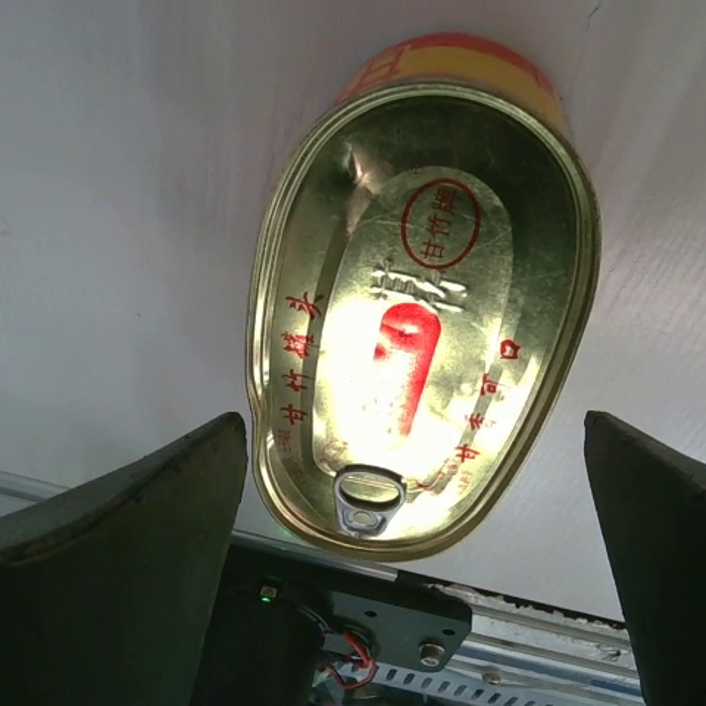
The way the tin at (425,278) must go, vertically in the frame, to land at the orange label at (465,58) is up.
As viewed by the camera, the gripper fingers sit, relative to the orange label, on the left.
